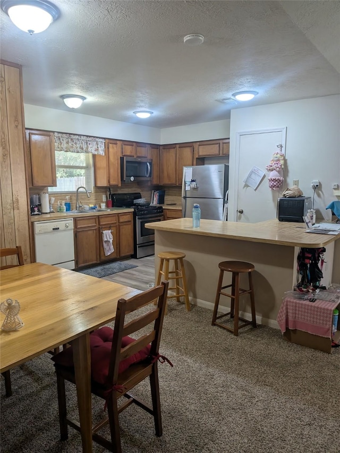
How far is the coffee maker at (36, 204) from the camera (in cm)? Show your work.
Edge pixels: (34, 194), (36, 215)
Actual span ≈ 32.7 cm
Span in pixels = √((36 − 34)² + (215 − 194)²) = 21 px
Focal length ≈ 300 px
Distance = focal length × actual span / span in pixels = 300 × 32.7 / 21 = 467.1 cm
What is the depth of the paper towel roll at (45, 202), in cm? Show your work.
Edge pixels: (44, 191), (46, 213)
Actual span ≈ 34.4 cm
Span in pixels = √((46 − 44)² + (213 − 191)²) = 22 px
Distance = focal length × actual span / span in pixels = 300 × 34.4 / 22 = 469.1 cm
